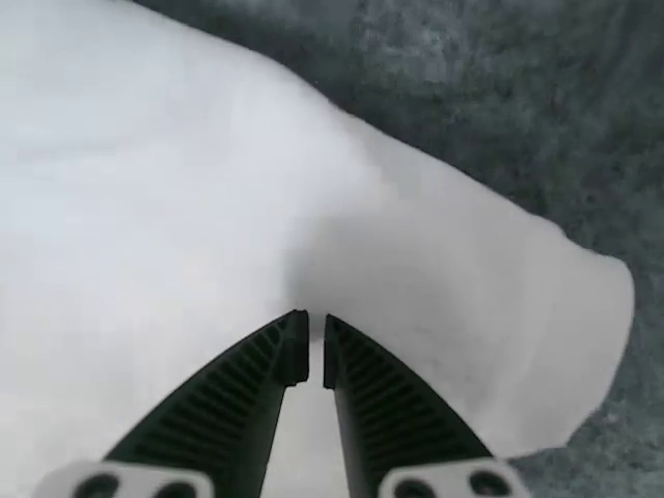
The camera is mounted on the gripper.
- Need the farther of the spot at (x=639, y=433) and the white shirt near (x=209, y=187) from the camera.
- the spot at (x=639, y=433)
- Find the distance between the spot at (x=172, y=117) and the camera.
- about 12.8 cm
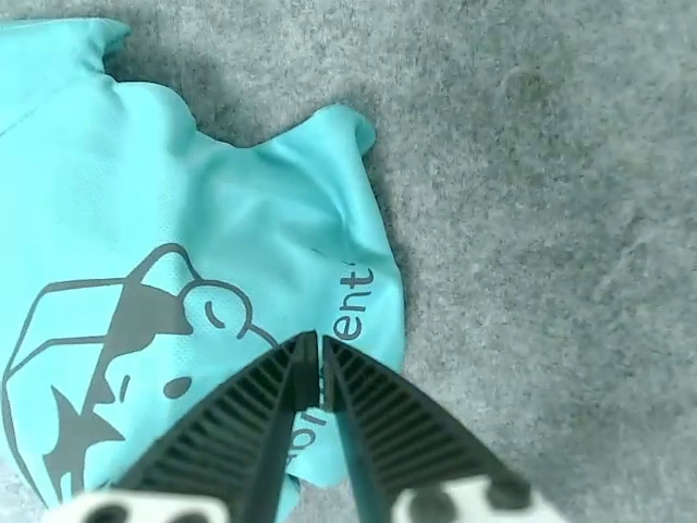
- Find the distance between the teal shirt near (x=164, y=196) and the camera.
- about 18.0 cm
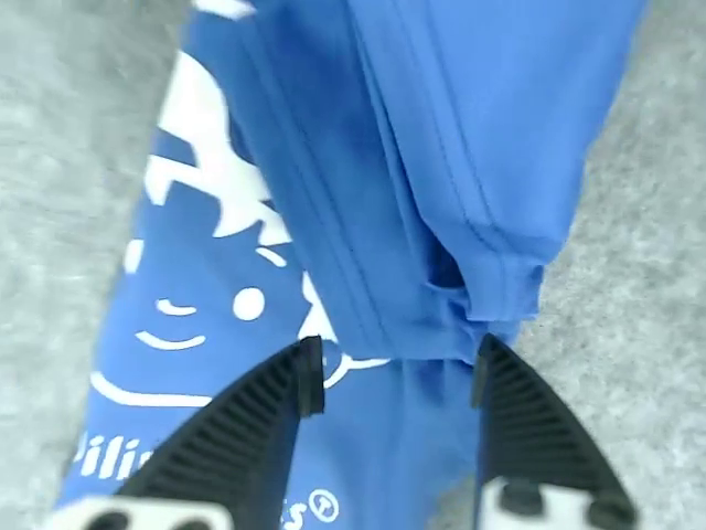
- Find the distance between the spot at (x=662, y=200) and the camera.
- about 16.0 cm
